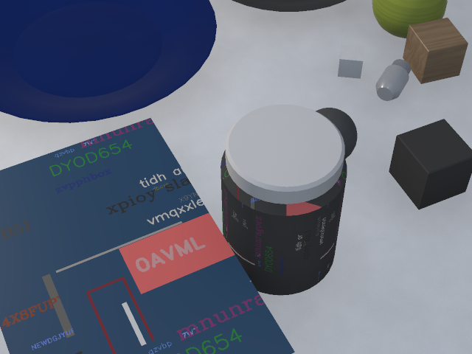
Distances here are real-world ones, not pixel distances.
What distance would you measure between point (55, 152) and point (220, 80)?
0.551 ft

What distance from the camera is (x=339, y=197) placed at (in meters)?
0.46

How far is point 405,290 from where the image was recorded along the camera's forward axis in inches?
20.45

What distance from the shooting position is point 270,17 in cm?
71.5

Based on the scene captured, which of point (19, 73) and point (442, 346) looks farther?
point (19, 73)

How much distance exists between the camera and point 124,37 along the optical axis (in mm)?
691

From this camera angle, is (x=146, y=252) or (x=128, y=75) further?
(x=128, y=75)

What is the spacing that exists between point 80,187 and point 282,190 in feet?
0.55

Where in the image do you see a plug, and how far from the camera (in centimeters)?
(393, 80), 62.5 centimeters

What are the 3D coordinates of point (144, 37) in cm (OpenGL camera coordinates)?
(-8.1, 12.4, -69.0)

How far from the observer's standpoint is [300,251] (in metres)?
0.47

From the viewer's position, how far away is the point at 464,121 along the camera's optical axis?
0.62 metres

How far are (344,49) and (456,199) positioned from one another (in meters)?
0.17

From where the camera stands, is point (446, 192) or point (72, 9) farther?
point (72, 9)

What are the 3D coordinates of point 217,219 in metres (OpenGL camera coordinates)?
(-0.014, -0.031, -0.560)

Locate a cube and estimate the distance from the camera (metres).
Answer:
(350, 61), 0.646 metres

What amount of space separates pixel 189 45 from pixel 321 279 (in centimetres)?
25.5

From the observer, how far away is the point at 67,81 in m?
0.65

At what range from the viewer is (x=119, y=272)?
488 millimetres
